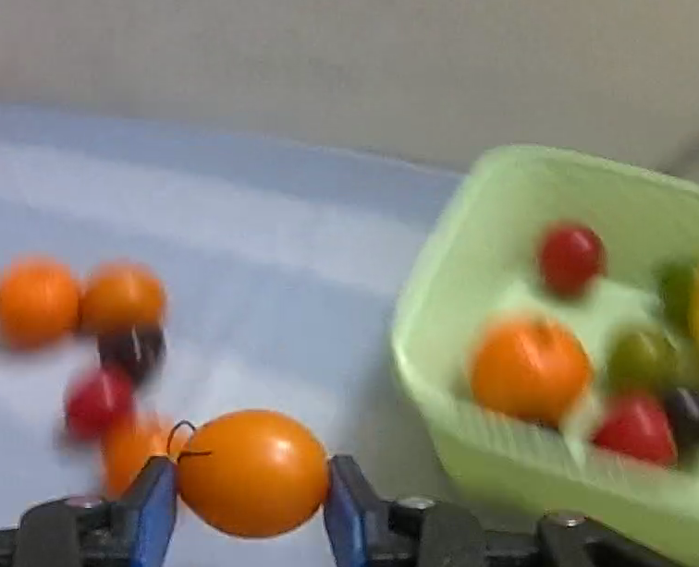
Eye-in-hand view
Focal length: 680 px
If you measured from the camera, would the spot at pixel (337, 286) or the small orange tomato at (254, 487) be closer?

small orange tomato at (254, 487)

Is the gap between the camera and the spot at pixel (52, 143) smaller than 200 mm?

No

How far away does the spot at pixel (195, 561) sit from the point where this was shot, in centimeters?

18.6

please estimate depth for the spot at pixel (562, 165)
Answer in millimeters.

315

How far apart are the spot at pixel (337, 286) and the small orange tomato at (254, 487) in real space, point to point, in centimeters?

15.5

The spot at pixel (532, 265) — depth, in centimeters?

31.1

